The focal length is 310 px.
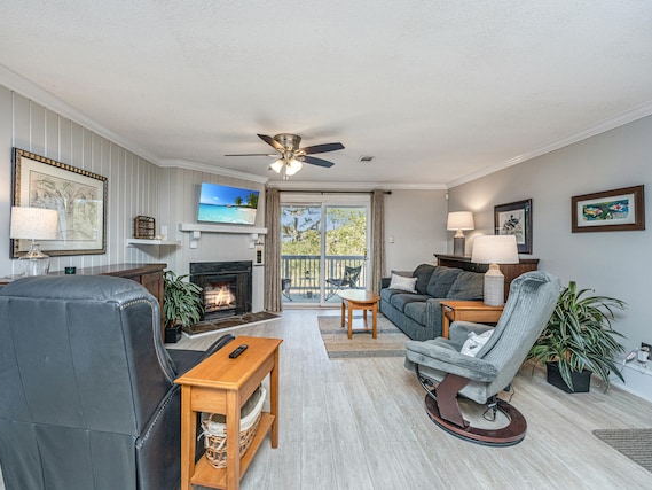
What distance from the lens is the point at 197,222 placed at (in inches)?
178

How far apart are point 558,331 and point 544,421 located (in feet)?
2.85

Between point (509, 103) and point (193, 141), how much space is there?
10.4 ft

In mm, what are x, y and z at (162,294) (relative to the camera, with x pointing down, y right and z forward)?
(531, -1774, 3289)

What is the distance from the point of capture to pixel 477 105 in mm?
2629

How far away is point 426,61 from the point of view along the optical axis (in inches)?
78.2

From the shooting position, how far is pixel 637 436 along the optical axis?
211 centimetres

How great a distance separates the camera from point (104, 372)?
1.07 metres

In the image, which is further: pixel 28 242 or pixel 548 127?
pixel 548 127

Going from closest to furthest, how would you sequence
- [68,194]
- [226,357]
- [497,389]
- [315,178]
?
[226,357] < [497,389] < [68,194] < [315,178]

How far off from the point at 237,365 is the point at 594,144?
3.78 m

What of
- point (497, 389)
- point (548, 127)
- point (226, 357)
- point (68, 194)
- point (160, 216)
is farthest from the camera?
point (160, 216)

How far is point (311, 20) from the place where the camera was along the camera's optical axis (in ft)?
5.23

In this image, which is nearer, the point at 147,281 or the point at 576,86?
the point at 576,86

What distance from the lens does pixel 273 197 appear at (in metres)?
5.60

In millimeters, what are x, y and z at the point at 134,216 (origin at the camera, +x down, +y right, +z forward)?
(-350, -2348, 3713)

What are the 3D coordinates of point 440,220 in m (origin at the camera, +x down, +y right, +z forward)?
(-0.46, 2.16, 6.05)

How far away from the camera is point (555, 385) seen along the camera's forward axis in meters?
2.84

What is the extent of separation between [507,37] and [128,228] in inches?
154

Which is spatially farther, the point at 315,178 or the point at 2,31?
the point at 315,178

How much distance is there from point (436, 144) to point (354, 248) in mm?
2757

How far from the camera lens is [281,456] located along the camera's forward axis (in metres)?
1.81

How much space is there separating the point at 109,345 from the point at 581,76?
3.10 meters
